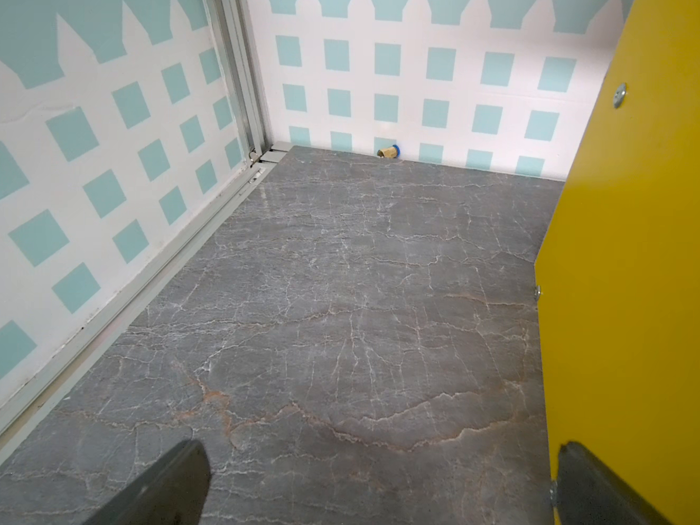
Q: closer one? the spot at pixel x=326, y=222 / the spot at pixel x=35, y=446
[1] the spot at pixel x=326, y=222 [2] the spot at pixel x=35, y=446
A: 2
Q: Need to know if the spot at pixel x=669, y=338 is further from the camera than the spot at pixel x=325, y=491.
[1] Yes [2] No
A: 2
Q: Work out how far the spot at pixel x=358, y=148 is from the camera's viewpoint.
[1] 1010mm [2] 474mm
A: 2
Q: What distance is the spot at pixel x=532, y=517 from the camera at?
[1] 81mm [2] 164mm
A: 2
